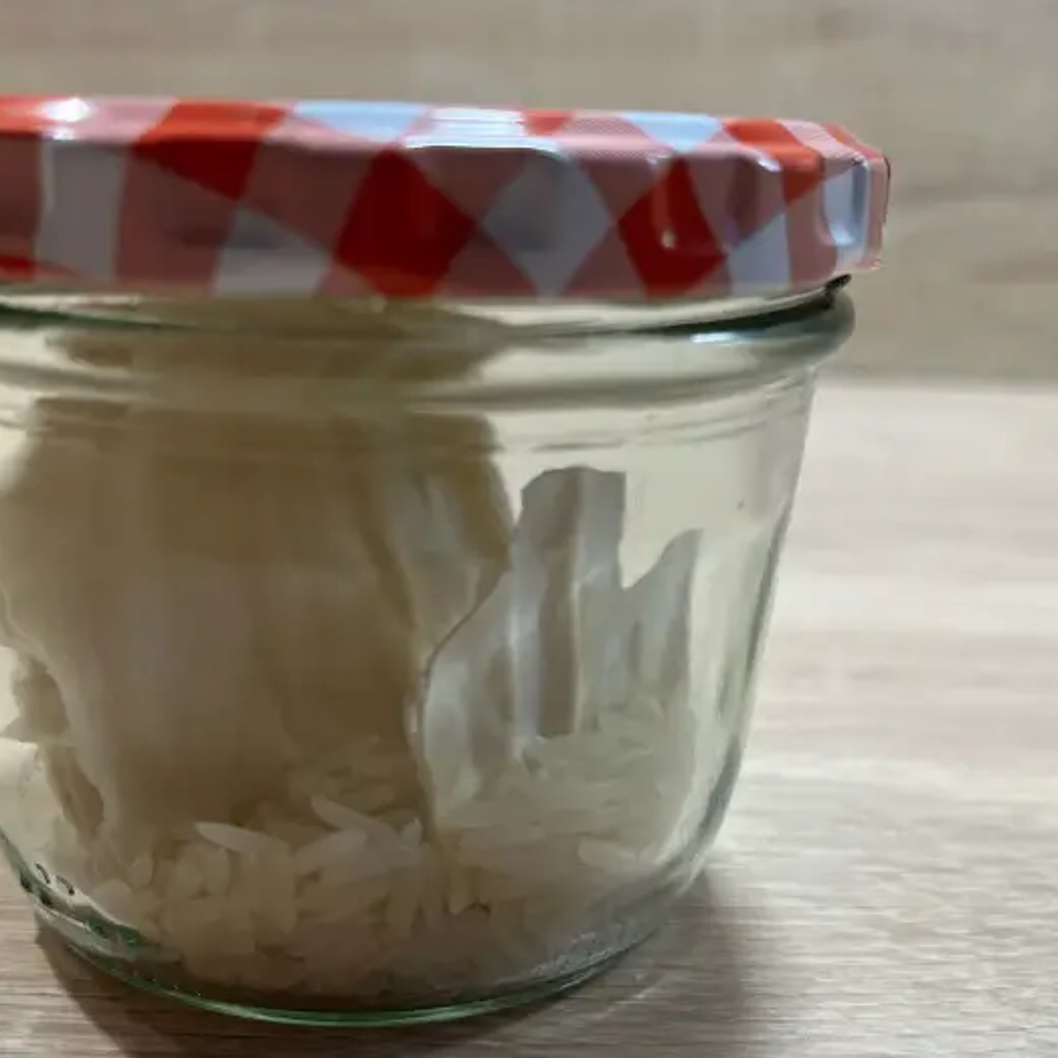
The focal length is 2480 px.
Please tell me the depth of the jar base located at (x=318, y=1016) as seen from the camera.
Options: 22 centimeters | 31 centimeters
22 centimeters
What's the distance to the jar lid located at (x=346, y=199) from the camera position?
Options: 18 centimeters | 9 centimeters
18 centimeters
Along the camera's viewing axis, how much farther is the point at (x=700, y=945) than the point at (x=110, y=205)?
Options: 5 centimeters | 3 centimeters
5 centimeters
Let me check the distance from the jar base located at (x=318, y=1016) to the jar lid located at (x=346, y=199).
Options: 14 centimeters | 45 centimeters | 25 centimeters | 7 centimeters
7 centimeters
